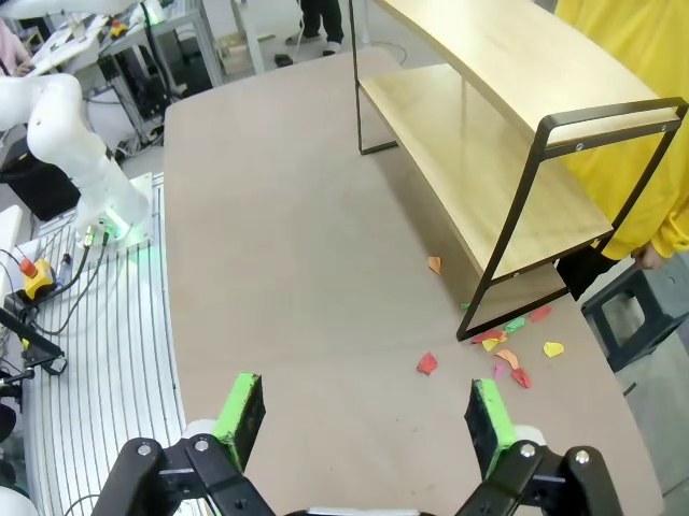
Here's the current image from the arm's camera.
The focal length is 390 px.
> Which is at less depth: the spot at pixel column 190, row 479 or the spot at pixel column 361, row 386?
spot at pixel column 190, row 479
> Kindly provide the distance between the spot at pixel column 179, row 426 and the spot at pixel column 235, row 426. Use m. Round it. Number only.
0.62
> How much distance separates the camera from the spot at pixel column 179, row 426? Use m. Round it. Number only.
0.61
